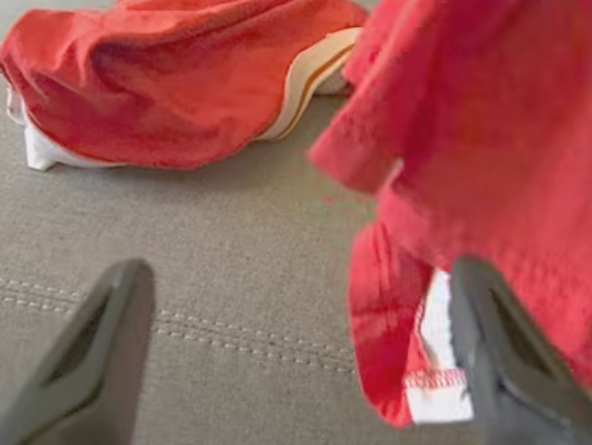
From where the camera stands, is the point at (545, 78) or the point at (253, 337) closer? Return JSON. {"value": "point at (545, 78)"}
Can you measure the point at (160, 403) to the point at (50, 105)? Measure in millimetres. Return JSON. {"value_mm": 155}
For the point at (265, 284) and the point at (405, 95), which is farther from the camera? Return JSON. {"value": "point at (265, 284)"}
